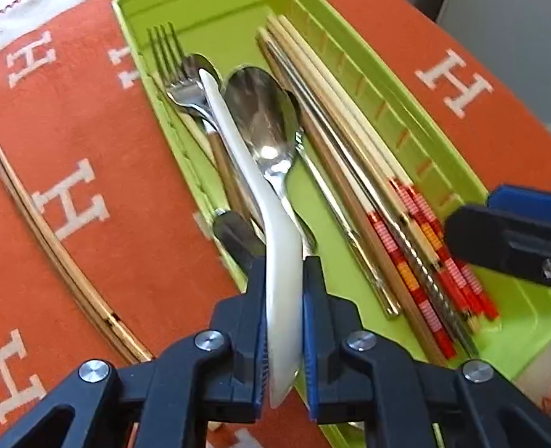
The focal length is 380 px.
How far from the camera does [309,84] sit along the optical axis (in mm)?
257

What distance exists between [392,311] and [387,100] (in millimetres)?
128

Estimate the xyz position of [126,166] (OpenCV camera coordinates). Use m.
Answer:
(-0.103, -0.037, 0.247)

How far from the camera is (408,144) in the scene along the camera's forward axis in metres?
0.22

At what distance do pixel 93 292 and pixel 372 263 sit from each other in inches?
6.69

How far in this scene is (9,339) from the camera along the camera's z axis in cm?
20.6

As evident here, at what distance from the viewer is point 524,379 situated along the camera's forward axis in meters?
0.20

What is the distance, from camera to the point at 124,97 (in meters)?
0.27

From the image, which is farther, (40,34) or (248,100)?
(40,34)

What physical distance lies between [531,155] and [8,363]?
1.361ft

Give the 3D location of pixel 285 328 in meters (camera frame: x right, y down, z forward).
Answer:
(0.003, 0.028, 0.100)

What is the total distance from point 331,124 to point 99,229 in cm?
17.0

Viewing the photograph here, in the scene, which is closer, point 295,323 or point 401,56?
point 295,323

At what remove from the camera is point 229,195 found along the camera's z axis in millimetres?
229

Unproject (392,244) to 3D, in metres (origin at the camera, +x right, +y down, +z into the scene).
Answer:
(0.070, 0.013, 0.221)

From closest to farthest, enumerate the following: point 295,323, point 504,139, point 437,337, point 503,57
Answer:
1. point 295,323
2. point 437,337
3. point 504,139
4. point 503,57

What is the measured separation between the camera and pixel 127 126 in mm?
257

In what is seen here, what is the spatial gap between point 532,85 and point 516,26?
117 mm

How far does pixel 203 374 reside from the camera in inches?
3.02

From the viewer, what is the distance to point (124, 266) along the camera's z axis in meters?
0.23

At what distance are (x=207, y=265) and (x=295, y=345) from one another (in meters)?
0.14

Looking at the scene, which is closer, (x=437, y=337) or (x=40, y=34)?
(x=437, y=337)

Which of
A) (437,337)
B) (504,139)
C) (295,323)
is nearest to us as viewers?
(295,323)
